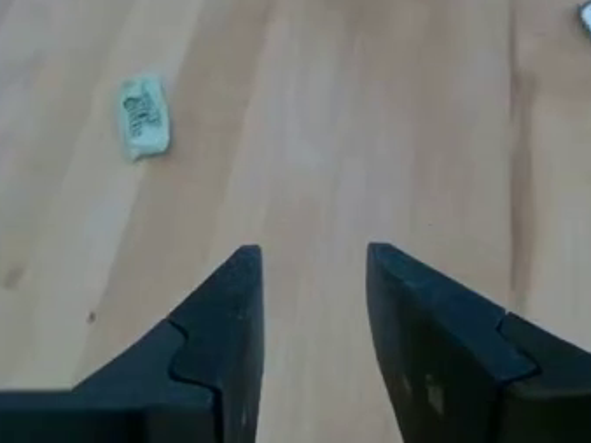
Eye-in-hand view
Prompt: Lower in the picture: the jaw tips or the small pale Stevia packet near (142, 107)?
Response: the jaw tips

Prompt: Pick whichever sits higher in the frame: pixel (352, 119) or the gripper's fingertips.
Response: pixel (352, 119)

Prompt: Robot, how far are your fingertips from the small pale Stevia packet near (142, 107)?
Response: approximately 23.8 centimeters

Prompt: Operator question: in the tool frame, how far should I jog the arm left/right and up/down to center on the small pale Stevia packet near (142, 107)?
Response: 7.8 centimeters left, then 2.6 centimeters down

